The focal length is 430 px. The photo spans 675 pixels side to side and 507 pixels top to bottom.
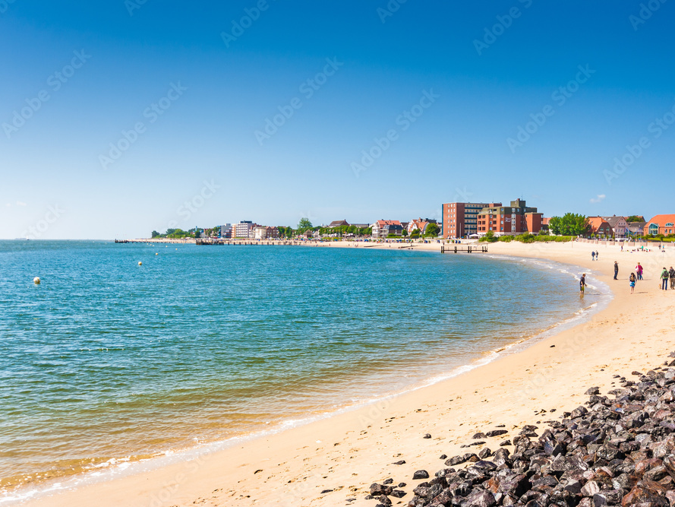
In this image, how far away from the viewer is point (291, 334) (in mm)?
24013

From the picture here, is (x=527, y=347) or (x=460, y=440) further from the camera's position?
(x=527, y=347)

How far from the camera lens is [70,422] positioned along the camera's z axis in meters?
12.7

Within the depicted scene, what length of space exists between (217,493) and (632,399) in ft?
28.4

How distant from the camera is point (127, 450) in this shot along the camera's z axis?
35.8 ft

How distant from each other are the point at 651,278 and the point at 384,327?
34809 mm

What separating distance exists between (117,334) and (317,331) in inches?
457

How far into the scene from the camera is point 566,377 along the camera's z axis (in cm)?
1332

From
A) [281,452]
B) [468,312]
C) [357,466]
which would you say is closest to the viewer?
[357,466]

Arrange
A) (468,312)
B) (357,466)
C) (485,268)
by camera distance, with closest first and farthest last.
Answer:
(357,466), (468,312), (485,268)

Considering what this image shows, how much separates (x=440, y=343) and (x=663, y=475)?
53.0ft

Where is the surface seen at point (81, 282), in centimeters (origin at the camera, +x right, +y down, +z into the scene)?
(-3433, 391, 5822)

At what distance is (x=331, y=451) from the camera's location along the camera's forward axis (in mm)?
9773

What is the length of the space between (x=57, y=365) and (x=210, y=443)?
11.5 meters

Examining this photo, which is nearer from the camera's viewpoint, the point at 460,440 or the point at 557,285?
the point at 460,440

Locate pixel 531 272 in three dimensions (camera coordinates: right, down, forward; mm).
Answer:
(28264, 2813, 62481)

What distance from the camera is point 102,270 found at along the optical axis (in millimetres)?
80077

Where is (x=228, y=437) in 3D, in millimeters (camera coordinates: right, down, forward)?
(-2884, 4896, 11485)

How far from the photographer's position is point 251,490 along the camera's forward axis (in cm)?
819

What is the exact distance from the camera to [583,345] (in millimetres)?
18436

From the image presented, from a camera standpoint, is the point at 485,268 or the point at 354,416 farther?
the point at 485,268

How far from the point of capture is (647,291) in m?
35.2

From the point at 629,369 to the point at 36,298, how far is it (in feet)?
156
